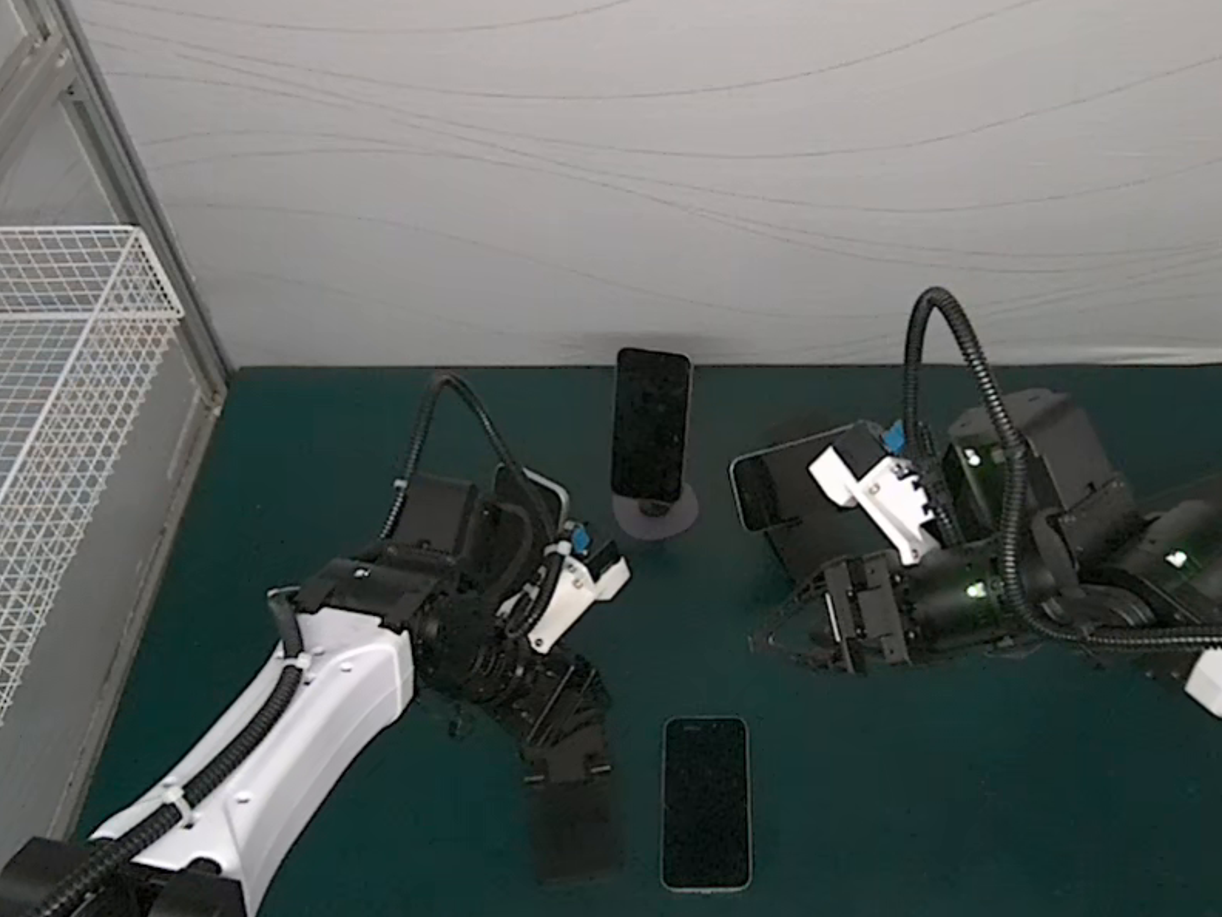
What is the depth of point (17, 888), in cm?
43.3
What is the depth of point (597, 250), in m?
1.137
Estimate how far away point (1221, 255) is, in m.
1.180
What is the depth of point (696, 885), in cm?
87.4
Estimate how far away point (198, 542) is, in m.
1.134
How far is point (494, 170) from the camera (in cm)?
107.1
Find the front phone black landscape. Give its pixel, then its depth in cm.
(713, 818), 90.0 cm
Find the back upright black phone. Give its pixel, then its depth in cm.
(650, 414), 105.5 cm
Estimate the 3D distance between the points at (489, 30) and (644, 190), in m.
0.219
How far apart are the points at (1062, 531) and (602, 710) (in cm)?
39.3
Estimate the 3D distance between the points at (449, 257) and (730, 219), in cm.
29.2
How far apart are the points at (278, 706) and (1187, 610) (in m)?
0.417
